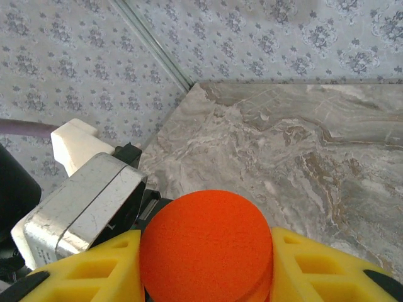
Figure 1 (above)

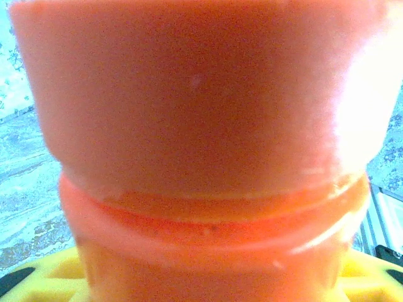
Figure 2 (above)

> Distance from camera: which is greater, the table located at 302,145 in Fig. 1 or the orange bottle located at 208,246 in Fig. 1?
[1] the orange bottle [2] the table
[2]
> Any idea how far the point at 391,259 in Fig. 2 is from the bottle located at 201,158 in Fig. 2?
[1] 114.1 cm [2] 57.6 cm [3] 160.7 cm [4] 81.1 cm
[2]
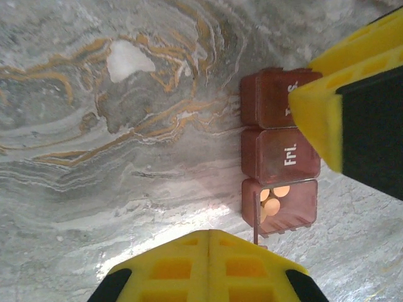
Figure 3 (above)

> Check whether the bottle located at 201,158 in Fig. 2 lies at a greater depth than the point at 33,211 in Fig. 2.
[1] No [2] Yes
[1]
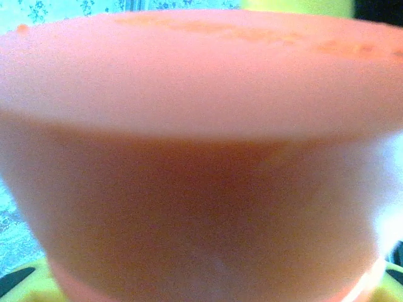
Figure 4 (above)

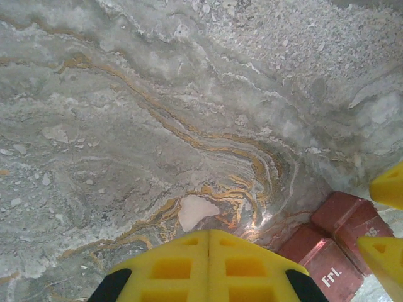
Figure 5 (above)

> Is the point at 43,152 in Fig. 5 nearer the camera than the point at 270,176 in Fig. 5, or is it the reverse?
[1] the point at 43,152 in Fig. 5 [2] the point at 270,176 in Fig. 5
[1]
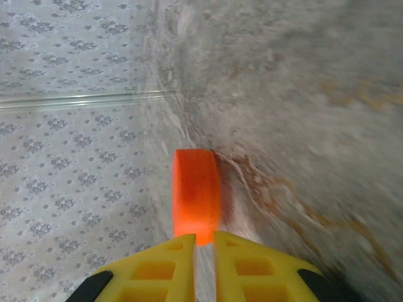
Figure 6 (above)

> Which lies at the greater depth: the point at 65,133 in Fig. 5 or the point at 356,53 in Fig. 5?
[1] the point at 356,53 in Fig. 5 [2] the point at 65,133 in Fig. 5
[1]
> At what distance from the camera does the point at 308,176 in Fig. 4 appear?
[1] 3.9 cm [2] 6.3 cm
[1]
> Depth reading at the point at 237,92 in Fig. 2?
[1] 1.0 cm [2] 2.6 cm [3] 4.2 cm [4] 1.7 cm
[3]
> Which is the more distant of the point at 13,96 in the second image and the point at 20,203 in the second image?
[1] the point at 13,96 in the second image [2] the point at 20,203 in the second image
[1]
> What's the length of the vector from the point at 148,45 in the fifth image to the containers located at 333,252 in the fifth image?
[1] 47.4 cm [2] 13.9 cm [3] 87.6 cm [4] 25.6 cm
[2]
